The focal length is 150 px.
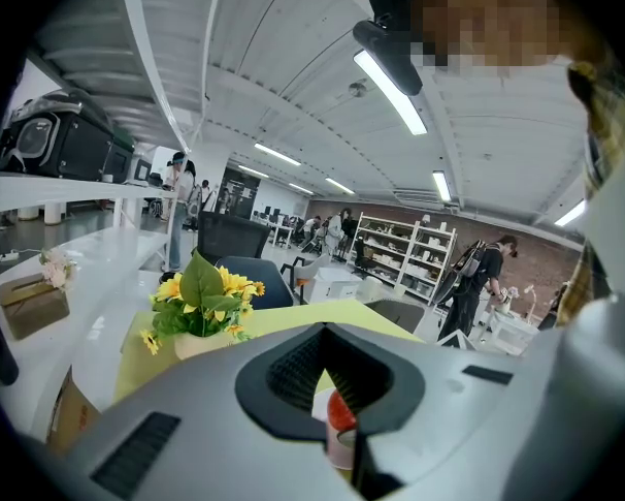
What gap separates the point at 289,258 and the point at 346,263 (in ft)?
6.334

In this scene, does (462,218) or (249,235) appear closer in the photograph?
(249,235)

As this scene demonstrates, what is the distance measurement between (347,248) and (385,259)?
1.287m

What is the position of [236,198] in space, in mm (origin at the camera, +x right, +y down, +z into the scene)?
(-2604, -1751, 4901)

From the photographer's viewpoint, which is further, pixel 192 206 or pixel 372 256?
pixel 372 256

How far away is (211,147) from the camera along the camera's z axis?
3.988m

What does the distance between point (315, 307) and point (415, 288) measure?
4198 millimetres

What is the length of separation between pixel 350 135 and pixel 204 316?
11.124 feet

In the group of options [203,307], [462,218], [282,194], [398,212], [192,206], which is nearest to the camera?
[203,307]

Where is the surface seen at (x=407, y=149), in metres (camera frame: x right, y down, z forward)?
(1.748, -1.866, 2.267)

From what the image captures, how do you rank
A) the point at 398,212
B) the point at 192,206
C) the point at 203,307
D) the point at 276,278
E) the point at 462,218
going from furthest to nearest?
the point at 398,212 > the point at 462,218 > the point at 192,206 > the point at 276,278 > the point at 203,307

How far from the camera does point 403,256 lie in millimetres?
4134

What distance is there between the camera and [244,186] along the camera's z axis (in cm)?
490.0

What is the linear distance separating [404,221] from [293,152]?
3.820 m

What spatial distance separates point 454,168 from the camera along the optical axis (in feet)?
6.137

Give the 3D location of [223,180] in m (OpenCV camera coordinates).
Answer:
(-3.052, -2.364, 4.635)

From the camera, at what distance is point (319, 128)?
2.432m

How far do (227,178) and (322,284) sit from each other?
16.356ft

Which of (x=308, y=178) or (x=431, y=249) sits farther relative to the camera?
(x=308, y=178)

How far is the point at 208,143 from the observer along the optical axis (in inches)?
152.25

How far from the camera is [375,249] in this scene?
479.4 centimetres

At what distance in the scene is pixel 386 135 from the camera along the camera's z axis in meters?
2.162

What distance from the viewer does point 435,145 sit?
1.812 m
